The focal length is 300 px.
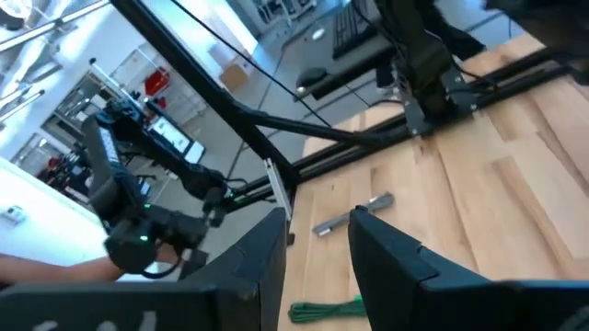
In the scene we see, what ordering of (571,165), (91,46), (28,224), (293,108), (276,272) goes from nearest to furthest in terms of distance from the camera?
(276,272) < (571,165) < (28,224) < (293,108) < (91,46)

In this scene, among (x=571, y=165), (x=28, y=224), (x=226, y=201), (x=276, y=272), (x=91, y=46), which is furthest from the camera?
(x=91, y=46)

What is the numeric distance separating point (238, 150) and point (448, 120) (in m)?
3.193

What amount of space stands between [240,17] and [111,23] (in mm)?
1946

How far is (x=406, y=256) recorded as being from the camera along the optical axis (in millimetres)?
69

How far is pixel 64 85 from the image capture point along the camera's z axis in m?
4.366

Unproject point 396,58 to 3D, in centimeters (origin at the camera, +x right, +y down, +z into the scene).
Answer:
(18.3, -19.1, 52.0)

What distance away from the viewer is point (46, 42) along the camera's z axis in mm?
4233

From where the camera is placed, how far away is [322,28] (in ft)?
4.225

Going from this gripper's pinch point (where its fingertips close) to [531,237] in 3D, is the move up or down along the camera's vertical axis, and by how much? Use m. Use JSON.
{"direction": "down", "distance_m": 0.066}

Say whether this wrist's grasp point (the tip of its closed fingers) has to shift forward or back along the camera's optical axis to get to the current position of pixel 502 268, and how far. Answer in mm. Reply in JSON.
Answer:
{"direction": "forward", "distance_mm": 242}

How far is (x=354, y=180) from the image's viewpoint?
624 mm

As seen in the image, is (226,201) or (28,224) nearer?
(226,201)

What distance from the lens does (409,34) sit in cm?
47.0

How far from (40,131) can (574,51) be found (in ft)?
18.412

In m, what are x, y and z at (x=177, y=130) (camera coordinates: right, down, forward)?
(-1.529, -0.497, 3.954)

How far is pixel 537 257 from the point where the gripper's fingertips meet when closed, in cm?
36.5

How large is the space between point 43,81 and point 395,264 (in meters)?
5.653

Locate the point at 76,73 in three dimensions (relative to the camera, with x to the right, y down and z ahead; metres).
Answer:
(-3.222, -1.414, 4.412)

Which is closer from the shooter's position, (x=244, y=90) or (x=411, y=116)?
(x=411, y=116)

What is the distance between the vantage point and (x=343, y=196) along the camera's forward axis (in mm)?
613

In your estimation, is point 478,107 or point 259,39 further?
point 259,39

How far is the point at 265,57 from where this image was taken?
15.848 feet

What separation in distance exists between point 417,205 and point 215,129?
454.4 cm

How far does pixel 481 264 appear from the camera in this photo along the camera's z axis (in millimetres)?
369

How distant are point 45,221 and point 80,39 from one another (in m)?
3.381

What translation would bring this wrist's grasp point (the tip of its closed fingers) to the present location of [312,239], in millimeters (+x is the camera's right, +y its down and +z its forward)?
(29, 123, 474)
